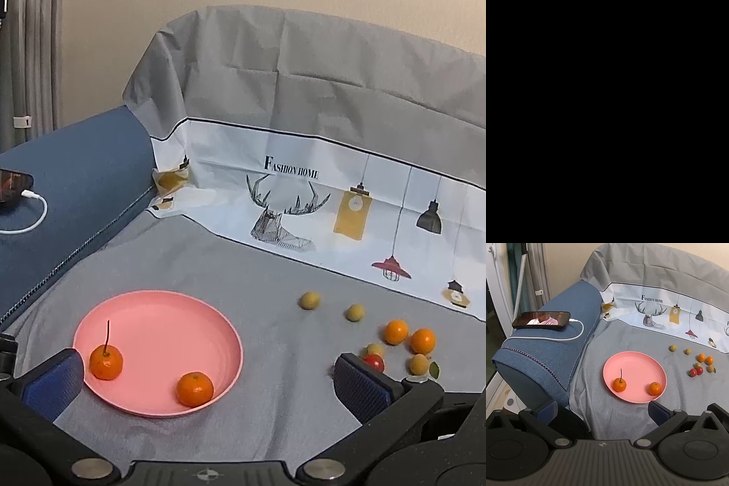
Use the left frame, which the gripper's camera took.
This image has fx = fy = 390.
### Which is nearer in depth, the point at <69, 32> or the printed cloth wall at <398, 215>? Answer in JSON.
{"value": "printed cloth wall at <398, 215>"}

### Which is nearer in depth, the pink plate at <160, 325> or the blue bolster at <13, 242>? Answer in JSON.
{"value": "blue bolster"}

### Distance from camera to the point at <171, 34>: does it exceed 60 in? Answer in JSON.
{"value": false}

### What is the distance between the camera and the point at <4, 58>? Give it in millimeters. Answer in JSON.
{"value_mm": 765}

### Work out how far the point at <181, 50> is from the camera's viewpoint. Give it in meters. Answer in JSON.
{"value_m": 0.789}

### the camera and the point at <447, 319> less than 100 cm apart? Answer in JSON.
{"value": true}

